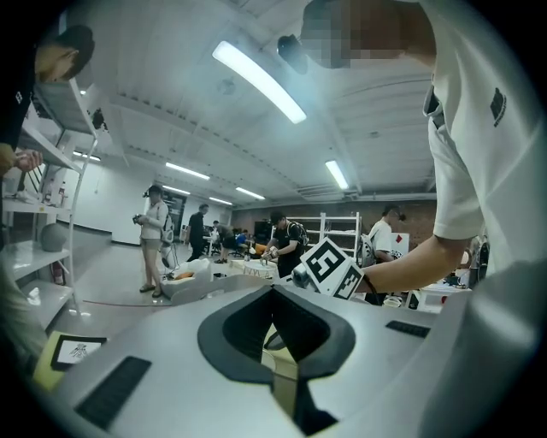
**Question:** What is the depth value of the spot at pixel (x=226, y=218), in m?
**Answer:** 5.58

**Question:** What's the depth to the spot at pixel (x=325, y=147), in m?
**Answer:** 2.27

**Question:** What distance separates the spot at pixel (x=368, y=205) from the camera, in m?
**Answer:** 3.41

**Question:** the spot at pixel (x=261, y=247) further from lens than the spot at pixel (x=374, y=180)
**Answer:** Yes.

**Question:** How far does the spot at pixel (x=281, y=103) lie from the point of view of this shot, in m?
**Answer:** 1.16

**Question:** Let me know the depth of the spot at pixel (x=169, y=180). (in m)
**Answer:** 4.50

